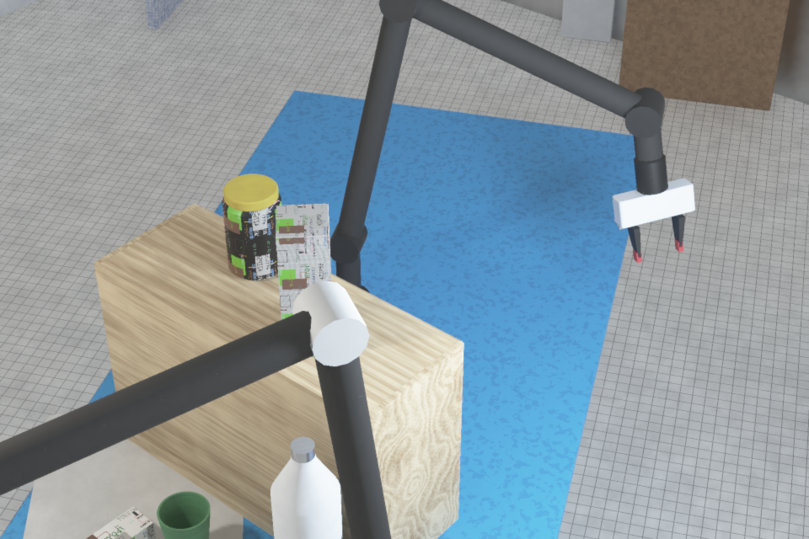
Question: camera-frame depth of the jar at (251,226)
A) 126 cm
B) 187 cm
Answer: B

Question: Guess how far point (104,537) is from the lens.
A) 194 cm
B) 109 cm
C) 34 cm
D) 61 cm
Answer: A

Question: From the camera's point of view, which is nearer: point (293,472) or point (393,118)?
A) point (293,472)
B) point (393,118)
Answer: A

